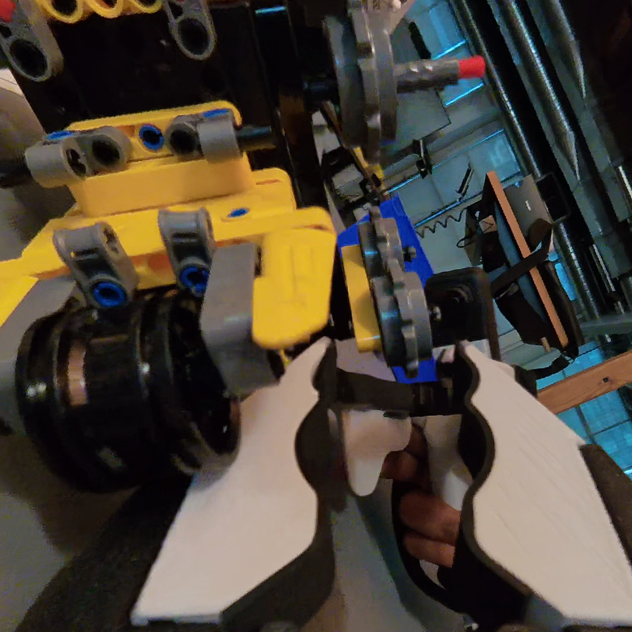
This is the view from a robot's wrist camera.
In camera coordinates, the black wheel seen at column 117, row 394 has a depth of 7.4 cm.
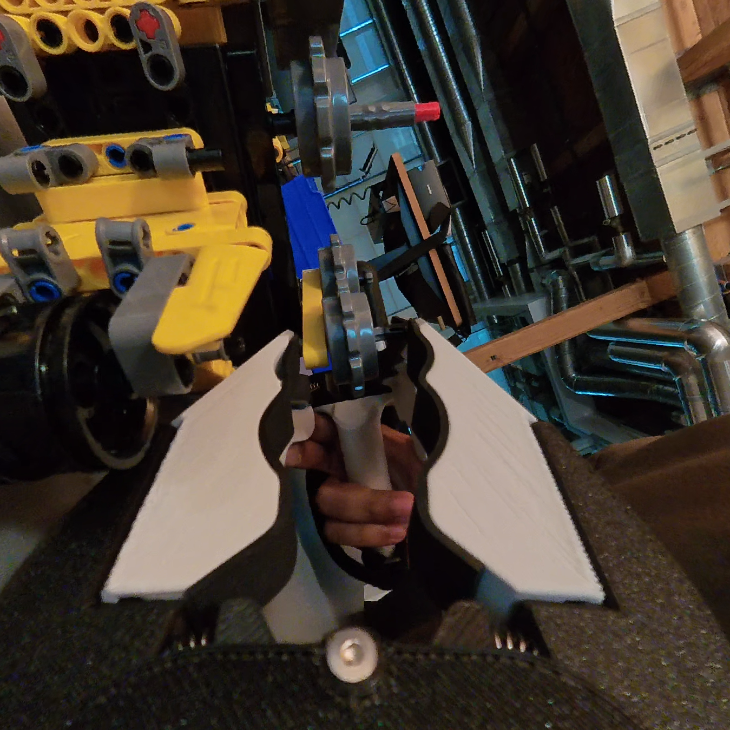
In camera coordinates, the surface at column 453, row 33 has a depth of 464.6 cm.
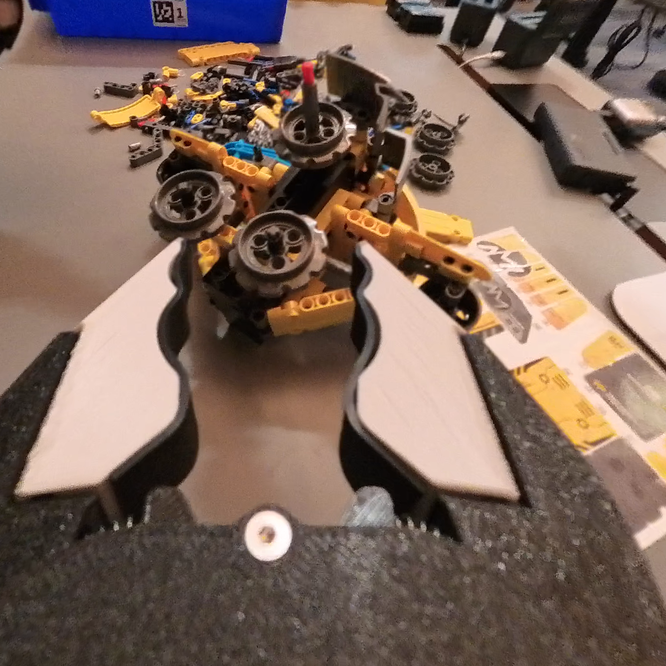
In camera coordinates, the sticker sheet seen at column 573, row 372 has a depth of 27.1 cm.
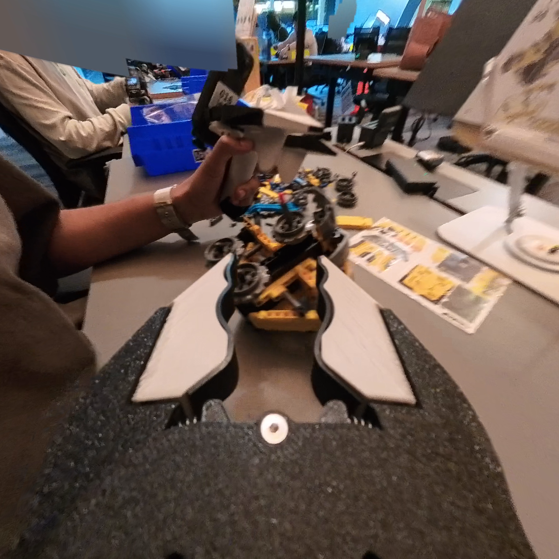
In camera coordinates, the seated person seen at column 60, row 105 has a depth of 81.5 cm.
